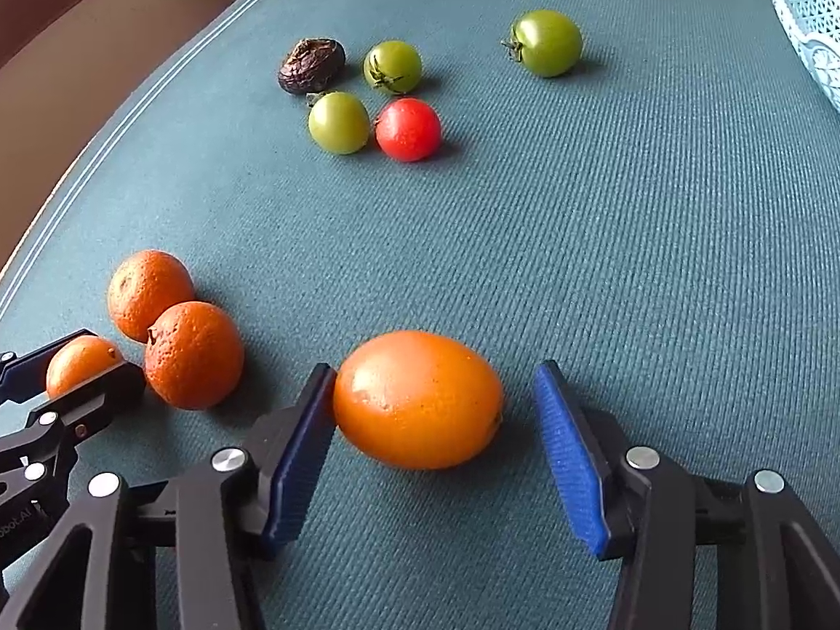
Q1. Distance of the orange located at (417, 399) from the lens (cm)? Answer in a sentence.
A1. Along the camera's viewing axis, the orange located at (417, 399) is 10.1cm out.

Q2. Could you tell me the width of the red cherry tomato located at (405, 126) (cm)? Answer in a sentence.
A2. For the red cherry tomato located at (405, 126), the width is 2.8cm.

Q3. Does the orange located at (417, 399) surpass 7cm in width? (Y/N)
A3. N

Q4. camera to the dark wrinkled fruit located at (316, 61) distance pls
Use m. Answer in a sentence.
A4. The camera is separated from the dark wrinkled fruit located at (316, 61) by 0.230m.

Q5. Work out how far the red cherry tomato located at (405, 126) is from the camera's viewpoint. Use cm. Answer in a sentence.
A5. Measured from the camera, the red cherry tomato located at (405, 126) is 17.9cm away.

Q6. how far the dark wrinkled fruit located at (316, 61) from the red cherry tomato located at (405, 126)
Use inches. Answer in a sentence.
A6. Between the dark wrinkled fruit located at (316, 61) and the red cherry tomato located at (405, 126), the distance is 3.7in.

